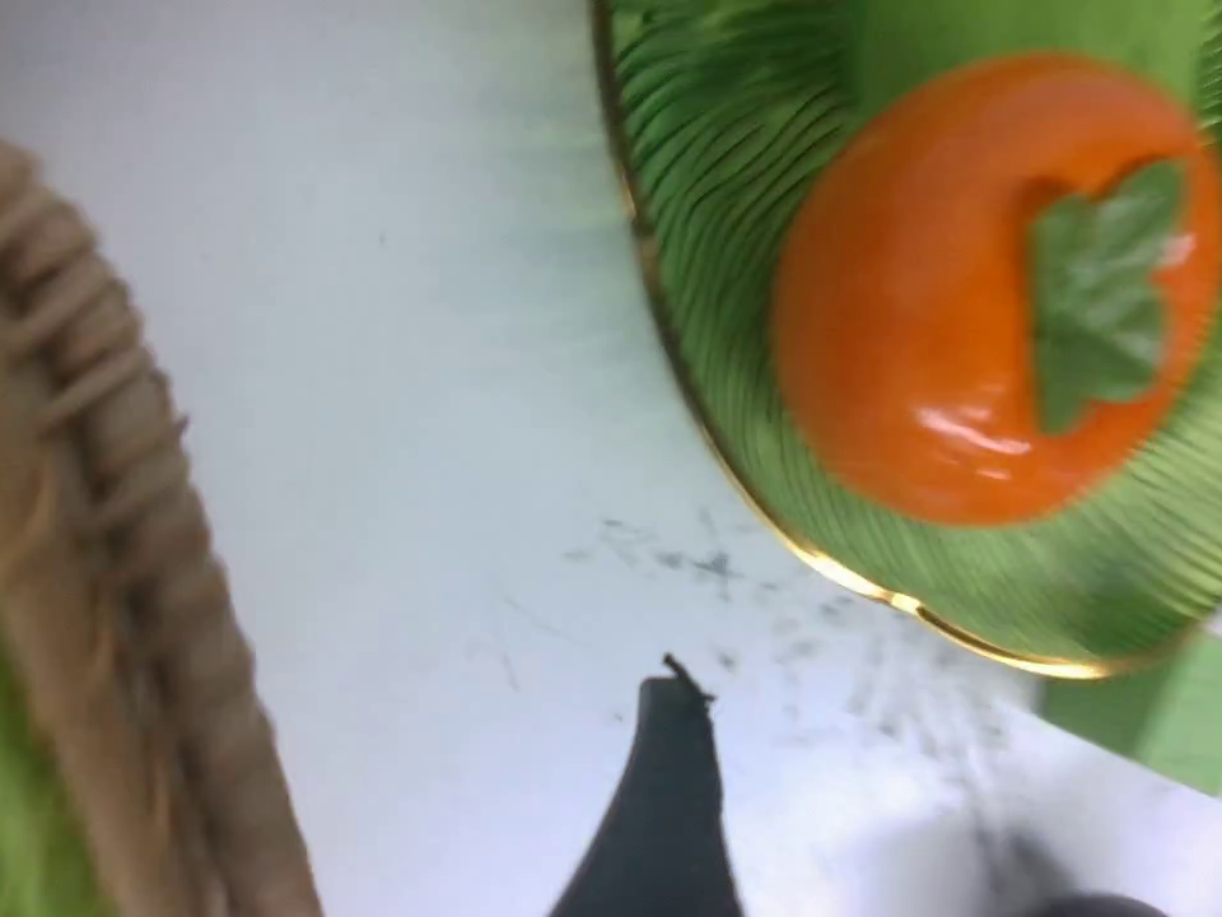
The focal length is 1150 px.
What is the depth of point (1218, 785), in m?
0.262
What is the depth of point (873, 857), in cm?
29.4
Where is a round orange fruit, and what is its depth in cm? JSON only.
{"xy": [903, 320], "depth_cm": 18.1}
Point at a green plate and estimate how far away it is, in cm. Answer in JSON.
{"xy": [1073, 594], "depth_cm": 26.5}
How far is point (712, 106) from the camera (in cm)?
23.2
